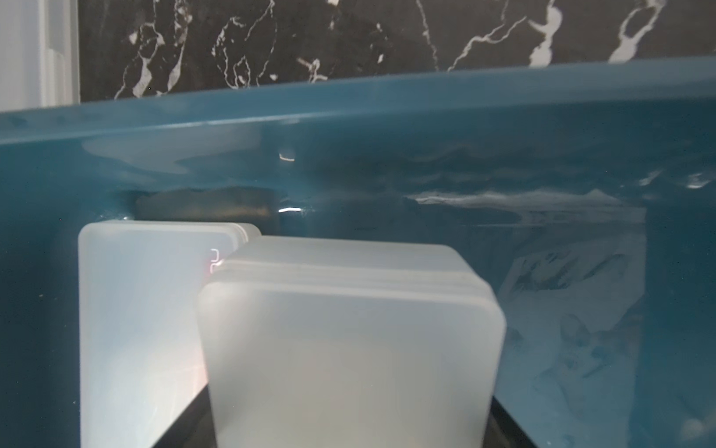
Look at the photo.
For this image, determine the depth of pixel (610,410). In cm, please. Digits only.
13.8
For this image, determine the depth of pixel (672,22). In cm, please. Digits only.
12.9
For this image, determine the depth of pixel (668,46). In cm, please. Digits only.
13.0
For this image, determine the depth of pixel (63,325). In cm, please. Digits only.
11.5
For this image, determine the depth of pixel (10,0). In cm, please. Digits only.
13.0
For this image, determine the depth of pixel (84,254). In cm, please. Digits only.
10.9
